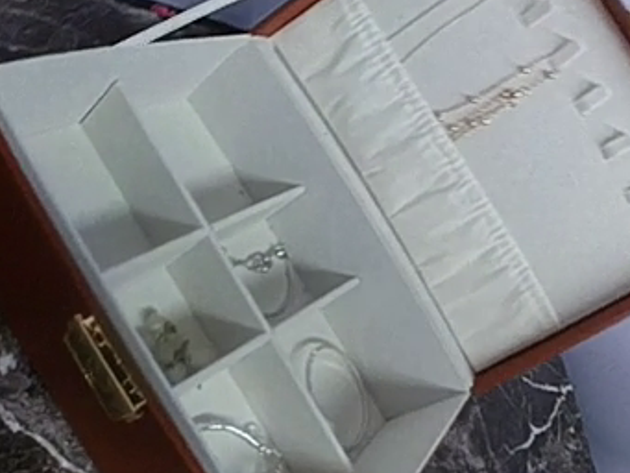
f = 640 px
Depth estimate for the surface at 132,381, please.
about 19.1 centimeters
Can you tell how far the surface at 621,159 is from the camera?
about 29.7 centimeters
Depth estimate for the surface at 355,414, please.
about 32.9 centimeters
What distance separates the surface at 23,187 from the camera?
about 19.2 centimeters
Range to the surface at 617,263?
about 30.6 centimeters
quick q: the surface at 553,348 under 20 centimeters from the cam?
no
